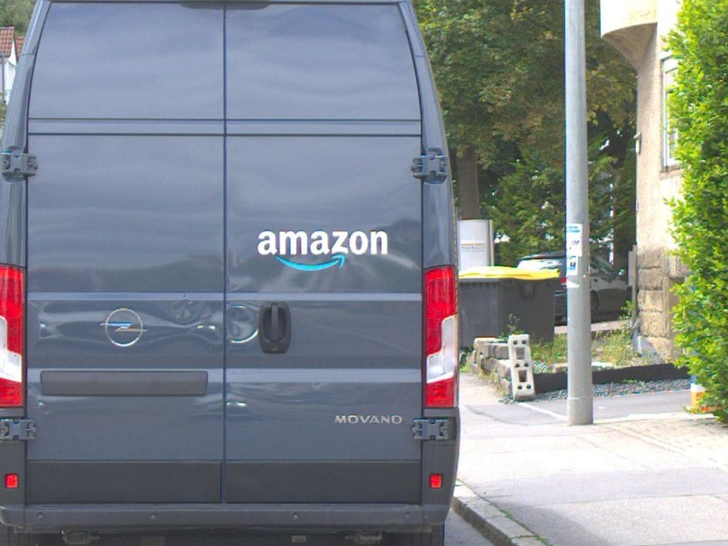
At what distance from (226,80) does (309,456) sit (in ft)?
5.20

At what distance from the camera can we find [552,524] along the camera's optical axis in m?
13.9

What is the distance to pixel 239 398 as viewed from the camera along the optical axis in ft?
34.2

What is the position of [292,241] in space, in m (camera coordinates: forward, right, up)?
(10.45, -0.29, 0.13)

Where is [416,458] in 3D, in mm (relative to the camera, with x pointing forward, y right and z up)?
(10497, 215, -761)

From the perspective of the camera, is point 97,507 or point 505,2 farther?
point 505,2

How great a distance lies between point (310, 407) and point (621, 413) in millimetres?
13574

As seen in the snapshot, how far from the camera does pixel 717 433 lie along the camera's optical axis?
19356 millimetres

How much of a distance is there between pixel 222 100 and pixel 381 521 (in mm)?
1845

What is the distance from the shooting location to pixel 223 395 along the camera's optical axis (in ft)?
34.1

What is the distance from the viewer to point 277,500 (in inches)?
413

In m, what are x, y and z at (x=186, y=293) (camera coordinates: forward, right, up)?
(10.45, -0.73, -0.08)

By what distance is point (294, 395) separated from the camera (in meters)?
10.5

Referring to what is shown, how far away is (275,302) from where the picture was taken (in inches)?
412

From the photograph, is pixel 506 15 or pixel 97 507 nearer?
pixel 97 507

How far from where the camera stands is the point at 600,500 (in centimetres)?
1504

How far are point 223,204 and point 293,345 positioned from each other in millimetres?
641

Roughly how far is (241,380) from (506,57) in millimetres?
27770

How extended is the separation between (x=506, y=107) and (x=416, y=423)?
95.6 ft

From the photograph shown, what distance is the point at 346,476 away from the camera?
10475mm

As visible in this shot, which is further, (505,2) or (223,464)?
(505,2)
